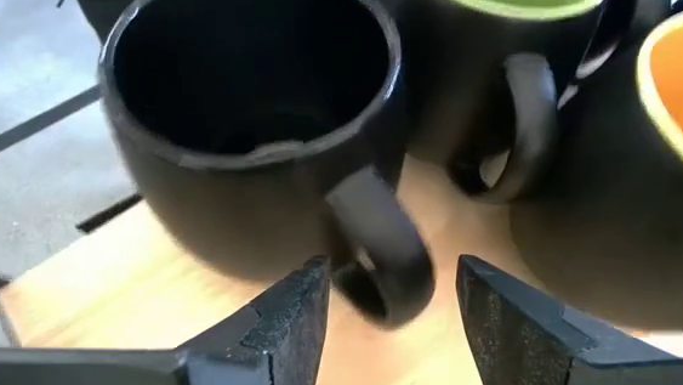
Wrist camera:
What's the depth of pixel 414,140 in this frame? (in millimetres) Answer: The camera is 198 mm from pixel 414,140.
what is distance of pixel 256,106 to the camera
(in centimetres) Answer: That's 17.4 cm.
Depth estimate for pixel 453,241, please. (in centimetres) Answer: Its depth is about 20.0 cm.
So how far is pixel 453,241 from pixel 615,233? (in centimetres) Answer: My estimate is 8.1 cm.
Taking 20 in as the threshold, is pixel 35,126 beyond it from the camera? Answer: Yes.
